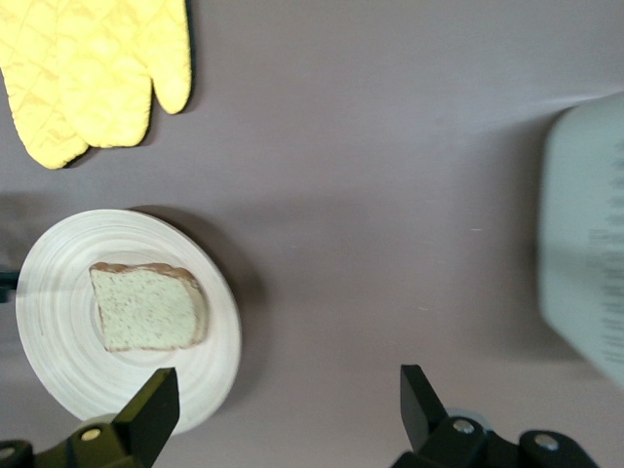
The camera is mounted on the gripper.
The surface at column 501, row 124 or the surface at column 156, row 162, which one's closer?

surface at column 501, row 124

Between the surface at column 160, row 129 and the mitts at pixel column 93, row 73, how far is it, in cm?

9.0

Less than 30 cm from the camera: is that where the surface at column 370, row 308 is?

No.

